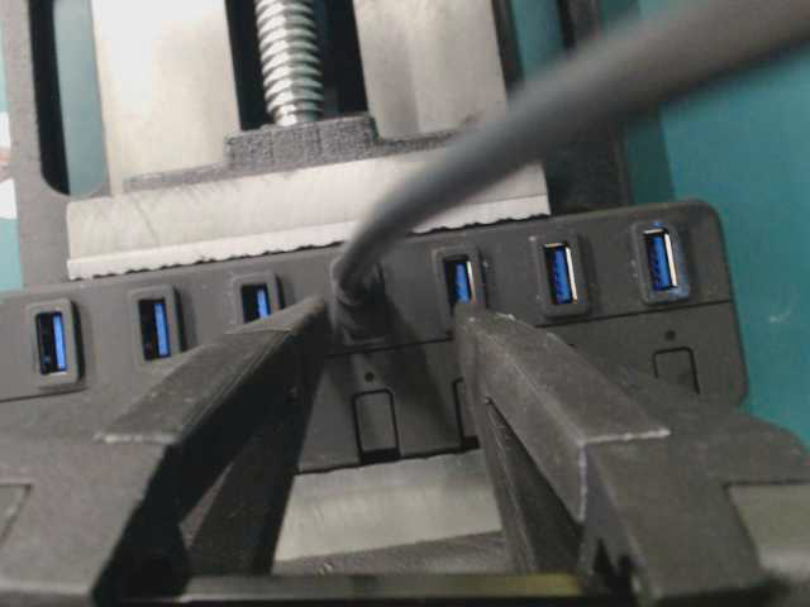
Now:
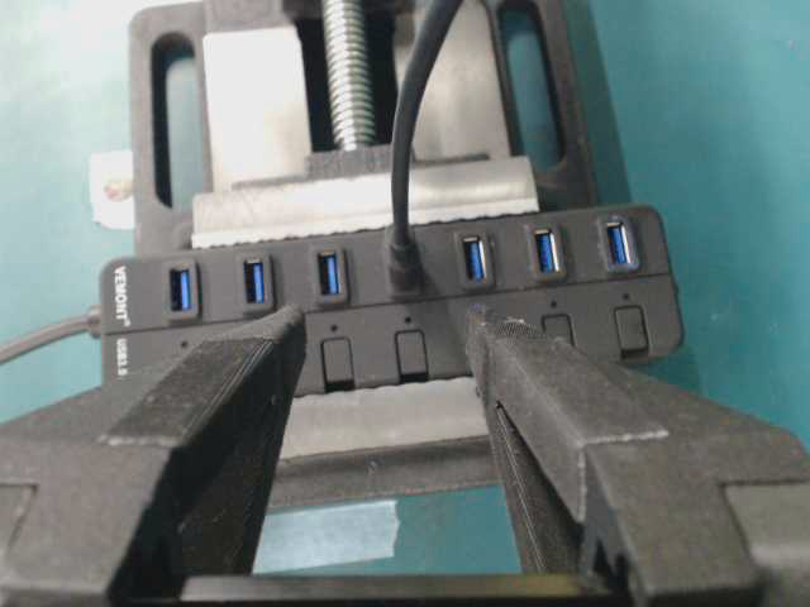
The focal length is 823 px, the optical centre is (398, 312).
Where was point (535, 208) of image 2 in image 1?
[545, 210]
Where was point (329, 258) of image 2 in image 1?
[259, 290]
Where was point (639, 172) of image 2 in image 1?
[678, 127]
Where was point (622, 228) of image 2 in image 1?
[665, 237]
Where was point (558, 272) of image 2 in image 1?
[578, 303]
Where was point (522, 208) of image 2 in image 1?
[526, 210]
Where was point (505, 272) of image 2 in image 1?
[503, 304]
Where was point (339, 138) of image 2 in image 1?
[274, 106]
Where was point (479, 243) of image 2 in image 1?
[466, 263]
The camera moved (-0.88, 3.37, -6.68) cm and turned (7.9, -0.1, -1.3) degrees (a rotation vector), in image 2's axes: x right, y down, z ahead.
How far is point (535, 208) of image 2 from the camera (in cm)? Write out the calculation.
In image 1: (545, 210)
Lens distortion: small
With the camera's turn undone = (545, 210) rotated by (-7.9, 0.1, 1.3) degrees = (546, 327)
Parallax in y = 327 - 208 = 119 px
Pixels from centre = 327 - 312 = 15 px
Depth = (focal length * move down - pixels from centre * move ahead) / parallax = (823 * 3.37 - 15 * (-6.68)) / 119 = (2773.51 - (-100.2)) / 119 = 2873.71 / 119 = 24.1 cm
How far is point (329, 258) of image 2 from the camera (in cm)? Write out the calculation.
In image 1: (259, 290)
Lens distortion: small
With the camera's turn undone = (259, 290) rotated by (-7.9, 0.1, 1.3) degrees = (259, 401)
Parallax in y = 401 - 258 = 143 px
Pixels from centre = 401 - 312 = 89 px
Depth = (focal length * move down - pixels from centre * move ahead) / parallax = (823 * 3.37 - 89 * (-6.68)) / 143 = (2773.51 - (-594.52)) / 143 = 3368.03 / 143 = 23.6 cm
